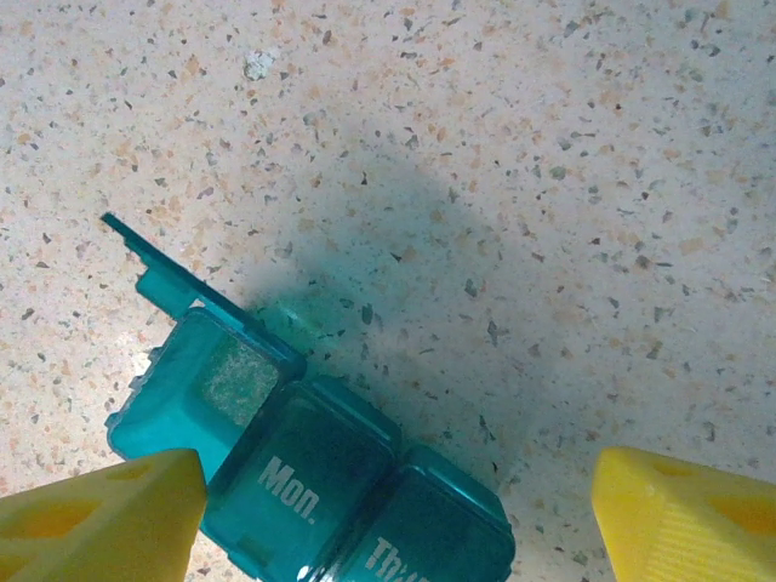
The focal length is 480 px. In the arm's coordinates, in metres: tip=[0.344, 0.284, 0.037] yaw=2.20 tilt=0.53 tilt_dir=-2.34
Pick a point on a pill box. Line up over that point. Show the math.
Pill box: at (321, 479)
Spot straight below the gripper: (398, 466)
Error right in the image ≈ -0.015 m
Error up in the image ≈ -0.002 m
Image right, in the arm's axes = (cos(yaw), sin(yaw)) = (cos(2.20), sin(2.20)) = (-0.589, 0.808)
Image up, in the arm's axes = (-sin(yaw), cos(yaw)) = (-0.808, -0.589)
Move = error right * image right + error up * image up = -0.015 * (-0.589, 0.808) + (-0.002) * (-0.808, -0.589) = (0.010, -0.011) m
New position = tip + move = (0.344, 0.284) + (0.010, -0.011) = (0.354, 0.273) m
Distance to move = sqrt(0.010^2 + (-0.011)^2) = 0.015 m
Lined up before the move (within 0.02 m)? 0.015 < 0.02, so yes
